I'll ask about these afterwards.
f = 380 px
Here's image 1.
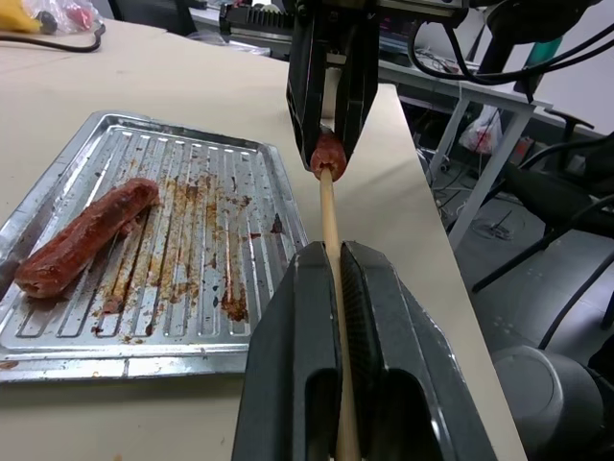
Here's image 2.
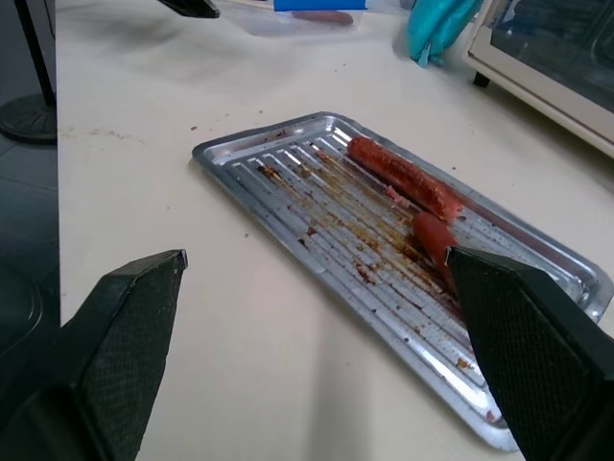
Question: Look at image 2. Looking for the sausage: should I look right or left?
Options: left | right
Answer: right

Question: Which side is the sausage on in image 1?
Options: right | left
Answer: left

